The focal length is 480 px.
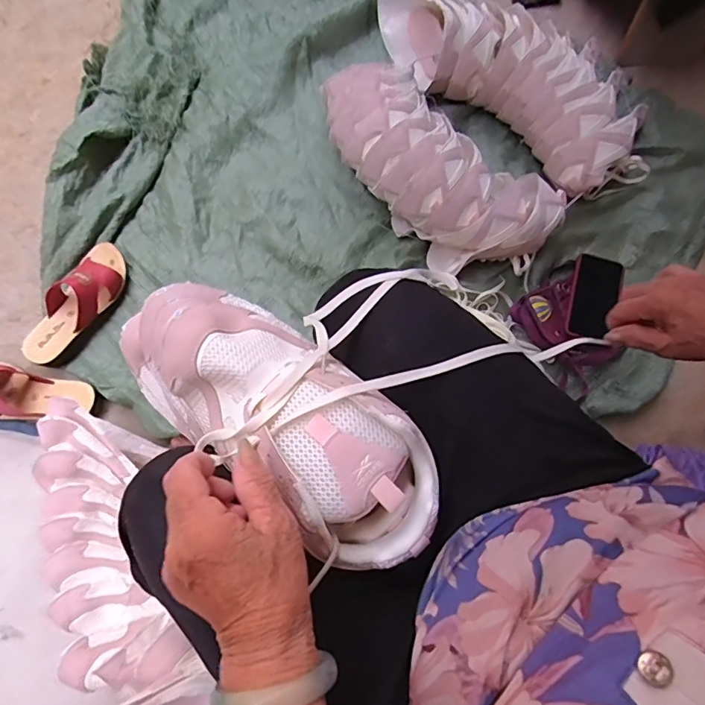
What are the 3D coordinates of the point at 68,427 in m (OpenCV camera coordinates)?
(-0.369, 0.098, 0.631)

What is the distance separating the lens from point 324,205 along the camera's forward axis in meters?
0.902

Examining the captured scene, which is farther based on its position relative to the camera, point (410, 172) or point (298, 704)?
point (410, 172)

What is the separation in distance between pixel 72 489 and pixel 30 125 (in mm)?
739

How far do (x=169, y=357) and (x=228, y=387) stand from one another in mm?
47

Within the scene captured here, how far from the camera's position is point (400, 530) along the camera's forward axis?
338 millimetres

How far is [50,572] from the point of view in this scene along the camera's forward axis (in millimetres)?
612

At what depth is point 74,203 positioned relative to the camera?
0.853 meters

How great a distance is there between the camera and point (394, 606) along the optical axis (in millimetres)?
355

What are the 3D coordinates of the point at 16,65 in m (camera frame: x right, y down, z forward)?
(-0.679, -0.580, 0.978)

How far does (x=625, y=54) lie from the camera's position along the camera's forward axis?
3.504 ft

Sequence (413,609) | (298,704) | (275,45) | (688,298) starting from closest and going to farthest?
(298,704) → (413,609) → (688,298) → (275,45)

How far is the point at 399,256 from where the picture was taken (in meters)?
0.836

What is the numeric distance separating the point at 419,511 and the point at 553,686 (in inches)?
5.35

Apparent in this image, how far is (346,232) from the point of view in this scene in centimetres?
88.3

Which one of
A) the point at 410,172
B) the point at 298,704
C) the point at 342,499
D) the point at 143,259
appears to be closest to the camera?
the point at 298,704

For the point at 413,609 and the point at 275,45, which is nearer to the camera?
the point at 413,609

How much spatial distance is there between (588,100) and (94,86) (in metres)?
0.906

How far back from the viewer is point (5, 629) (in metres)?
0.695

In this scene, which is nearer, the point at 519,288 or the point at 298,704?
the point at 298,704

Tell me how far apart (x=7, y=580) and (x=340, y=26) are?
1119 mm

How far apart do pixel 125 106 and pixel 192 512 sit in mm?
904

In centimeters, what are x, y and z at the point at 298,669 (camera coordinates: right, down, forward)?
(-2.8, 16.2, 24.8)
